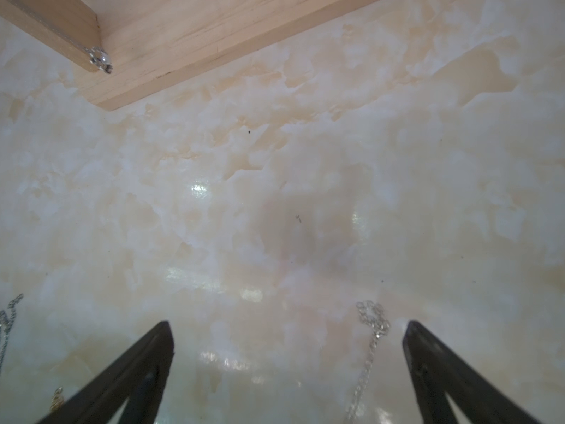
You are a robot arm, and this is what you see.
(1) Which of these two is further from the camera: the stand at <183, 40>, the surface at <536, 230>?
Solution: stand at <183, 40>
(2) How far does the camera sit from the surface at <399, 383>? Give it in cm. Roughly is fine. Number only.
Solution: 14
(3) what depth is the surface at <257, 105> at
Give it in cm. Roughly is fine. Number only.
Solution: 16
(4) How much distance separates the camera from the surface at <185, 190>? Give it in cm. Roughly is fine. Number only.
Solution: 17
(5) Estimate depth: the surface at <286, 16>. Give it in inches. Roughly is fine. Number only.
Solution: 6
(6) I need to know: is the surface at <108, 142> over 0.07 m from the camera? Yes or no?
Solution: Yes
